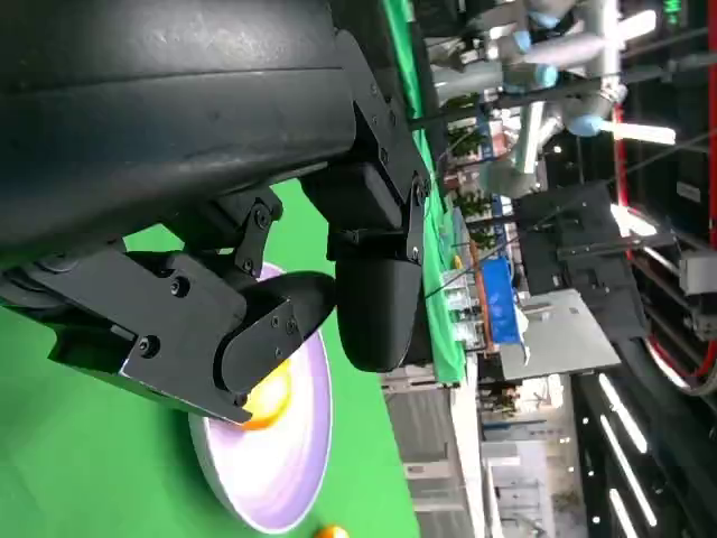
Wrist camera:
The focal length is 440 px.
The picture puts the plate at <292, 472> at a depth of 14 in.
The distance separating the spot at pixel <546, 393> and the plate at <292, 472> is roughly 156 in.
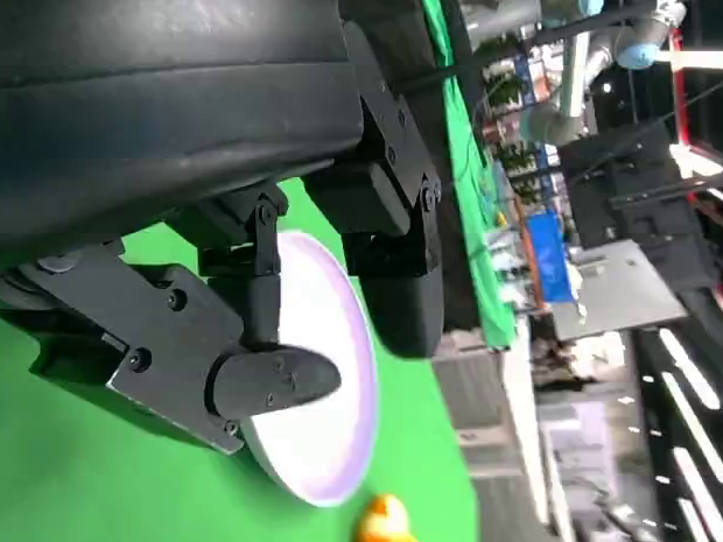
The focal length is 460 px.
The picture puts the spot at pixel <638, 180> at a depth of 97 in.
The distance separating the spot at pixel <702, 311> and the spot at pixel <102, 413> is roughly 165 in.
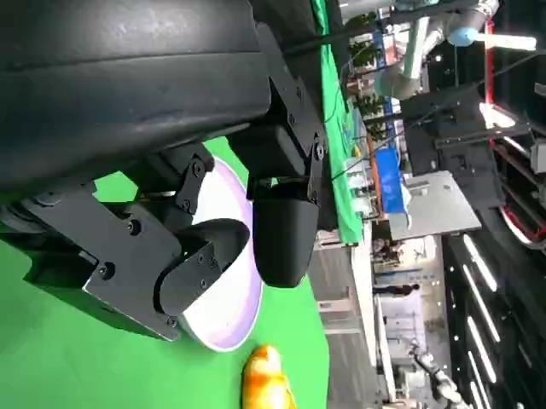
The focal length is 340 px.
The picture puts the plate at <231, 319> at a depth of 14 in.
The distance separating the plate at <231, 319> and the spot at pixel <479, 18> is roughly 79 in.
